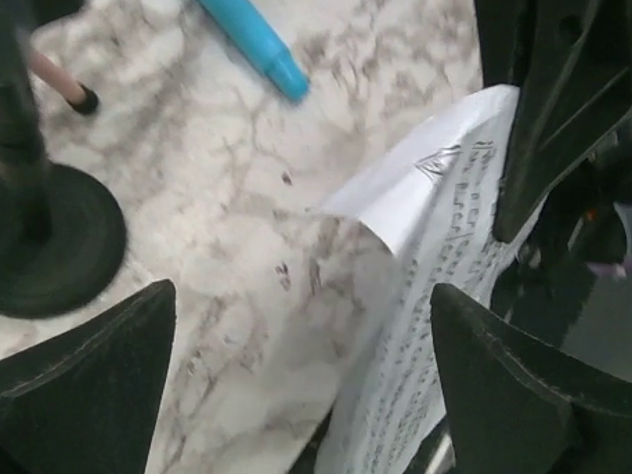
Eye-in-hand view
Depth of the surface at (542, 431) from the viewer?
About 2.9 in.

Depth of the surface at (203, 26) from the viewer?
About 18.8 in.

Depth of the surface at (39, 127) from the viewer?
About 9.5 in.

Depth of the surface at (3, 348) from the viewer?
About 13.6 in.

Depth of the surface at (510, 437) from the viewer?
About 3.3 in.

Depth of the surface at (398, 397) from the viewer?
About 7.6 in.

